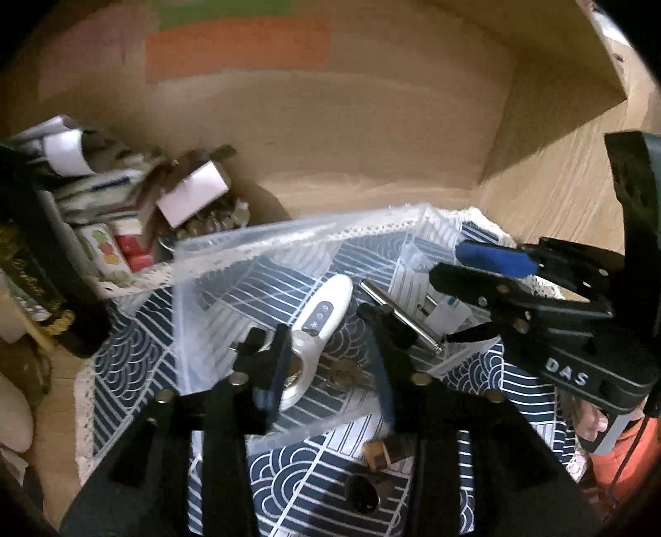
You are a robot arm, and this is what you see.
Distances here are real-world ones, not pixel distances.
From point (x=358, y=150) to point (x=289, y=476) it is 34.5 centimetres.
Point (x=289, y=476) appears at a camera distance of 12.4 centimetres.
The camera is separated from point (x=515, y=224) by 33.8 centimetres.
The distance separating point (x=272, y=122) and point (x=435, y=129) is roughly 22.6 centimetres.
Of the two, point (x=358, y=150) and point (x=272, y=122), the one nearest the camera is point (x=272, y=122).
Point (x=131, y=257) appears at a camera distance of 19.1 centimetres.
From the viewpoint of this photo, point (x=435, y=129) is 30.4 centimetres away.
The range from the camera to point (x=157, y=186) is 19.5 centimetres.
